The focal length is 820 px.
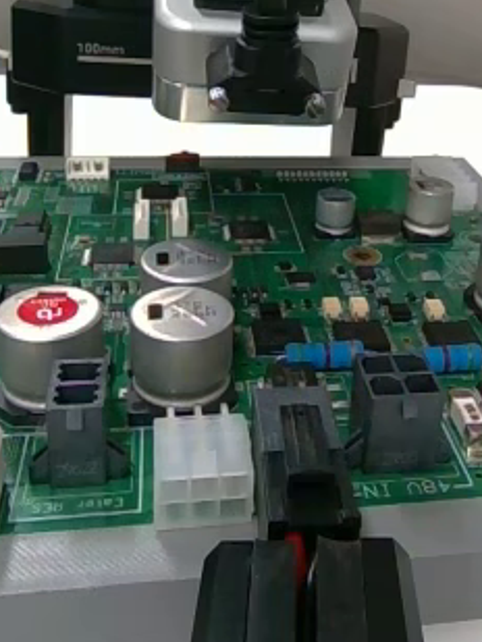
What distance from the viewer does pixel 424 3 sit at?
1532mm

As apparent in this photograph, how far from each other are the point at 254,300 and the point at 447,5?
155.3 centimetres

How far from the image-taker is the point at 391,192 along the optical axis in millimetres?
225

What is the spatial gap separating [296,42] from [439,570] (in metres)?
0.092

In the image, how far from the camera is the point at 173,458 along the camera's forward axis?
11.9cm

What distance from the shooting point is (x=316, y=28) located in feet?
0.505

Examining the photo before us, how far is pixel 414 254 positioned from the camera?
0.194m

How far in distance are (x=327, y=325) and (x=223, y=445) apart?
5.1 cm

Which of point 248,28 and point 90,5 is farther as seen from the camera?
point 90,5

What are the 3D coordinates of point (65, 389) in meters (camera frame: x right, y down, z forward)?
(-0.026, 0.010, 0.128)

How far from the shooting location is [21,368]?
0.138m

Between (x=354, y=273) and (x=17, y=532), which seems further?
(x=354, y=273)

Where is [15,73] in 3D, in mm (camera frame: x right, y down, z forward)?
(-64, -70, 230)

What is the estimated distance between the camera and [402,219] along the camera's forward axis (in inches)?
8.14

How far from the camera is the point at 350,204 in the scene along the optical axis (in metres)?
0.201

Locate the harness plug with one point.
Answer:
(304, 451)

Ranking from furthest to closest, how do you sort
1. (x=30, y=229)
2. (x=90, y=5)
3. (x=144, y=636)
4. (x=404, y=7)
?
1. (x=404, y=7)
2. (x=90, y=5)
3. (x=30, y=229)
4. (x=144, y=636)
